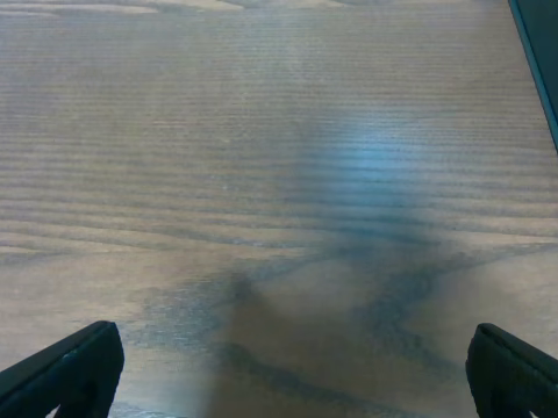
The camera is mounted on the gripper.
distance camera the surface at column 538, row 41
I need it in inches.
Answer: 8.7 in
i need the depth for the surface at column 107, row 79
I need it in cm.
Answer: 24.6 cm
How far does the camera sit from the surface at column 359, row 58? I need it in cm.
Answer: 24.0 cm
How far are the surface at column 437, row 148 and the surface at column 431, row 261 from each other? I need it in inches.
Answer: 2.6 in
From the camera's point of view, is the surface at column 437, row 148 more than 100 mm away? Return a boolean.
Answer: True
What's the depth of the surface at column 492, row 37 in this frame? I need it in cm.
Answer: 24.1 cm
